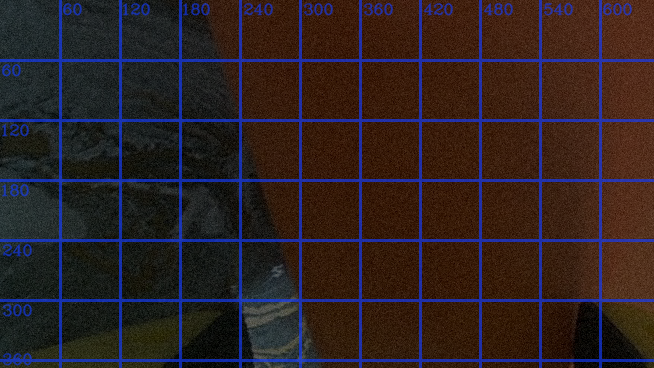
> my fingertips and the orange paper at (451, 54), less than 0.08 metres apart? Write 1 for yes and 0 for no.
1
